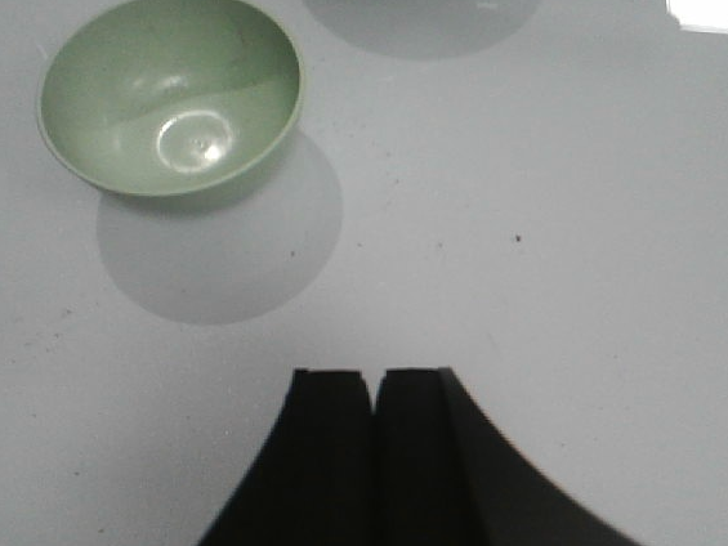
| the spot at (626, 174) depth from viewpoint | 36.5 cm. |
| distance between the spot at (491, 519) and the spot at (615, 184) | 32.5 cm. |
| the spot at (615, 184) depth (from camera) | 36.2 cm. |
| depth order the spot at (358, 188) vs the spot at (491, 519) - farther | The spot at (358, 188). |
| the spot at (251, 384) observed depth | 31.6 cm. |
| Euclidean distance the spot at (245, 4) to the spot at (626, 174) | 23.6 cm. |
